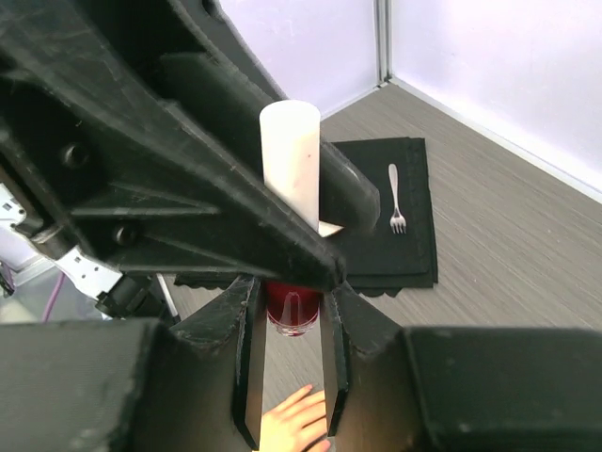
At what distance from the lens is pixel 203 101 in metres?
0.11

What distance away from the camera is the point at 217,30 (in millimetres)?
112

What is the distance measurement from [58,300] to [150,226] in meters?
0.75

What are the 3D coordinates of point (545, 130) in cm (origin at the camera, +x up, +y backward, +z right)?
(17.7, -67.8, 45.2)

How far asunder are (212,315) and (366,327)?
0.119 ft

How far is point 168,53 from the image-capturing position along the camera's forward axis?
0.343ft

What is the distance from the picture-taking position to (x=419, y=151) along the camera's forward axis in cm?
76.1

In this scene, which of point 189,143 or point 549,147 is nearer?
point 189,143

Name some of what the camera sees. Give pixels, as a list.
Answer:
- small red glass polish bottle [292, 316]

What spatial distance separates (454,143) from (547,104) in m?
0.17

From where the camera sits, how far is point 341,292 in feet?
0.35

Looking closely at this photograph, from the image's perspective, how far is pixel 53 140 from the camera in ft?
0.32

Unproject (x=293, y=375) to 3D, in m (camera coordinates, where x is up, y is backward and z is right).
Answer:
(-0.223, -0.548, -0.013)

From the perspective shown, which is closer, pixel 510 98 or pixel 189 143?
pixel 189 143

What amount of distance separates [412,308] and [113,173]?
533 millimetres

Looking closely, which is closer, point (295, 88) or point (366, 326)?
point (366, 326)

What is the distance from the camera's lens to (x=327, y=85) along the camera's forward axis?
36.59 inches

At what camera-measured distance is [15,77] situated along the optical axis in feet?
0.28
